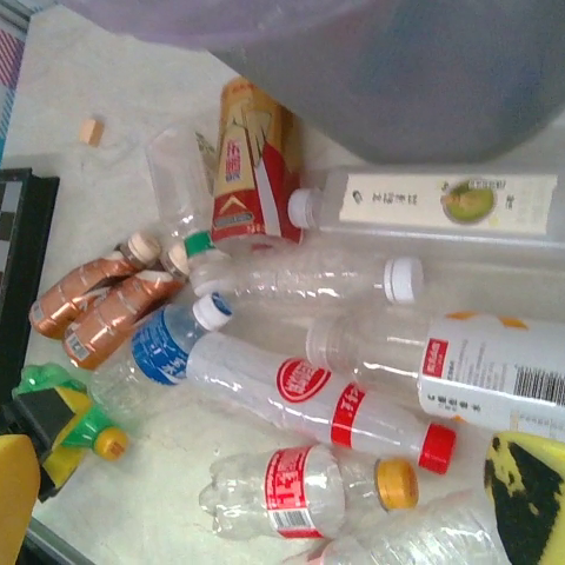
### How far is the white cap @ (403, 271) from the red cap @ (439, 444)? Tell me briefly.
That's roughly 11.2 cm.

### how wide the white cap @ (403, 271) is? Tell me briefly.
Just about 2.7 cm.

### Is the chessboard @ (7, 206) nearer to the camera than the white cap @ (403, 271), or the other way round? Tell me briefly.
Looks like the white cap.

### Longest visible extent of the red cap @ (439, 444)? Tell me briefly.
Approximately 2.9 cm.

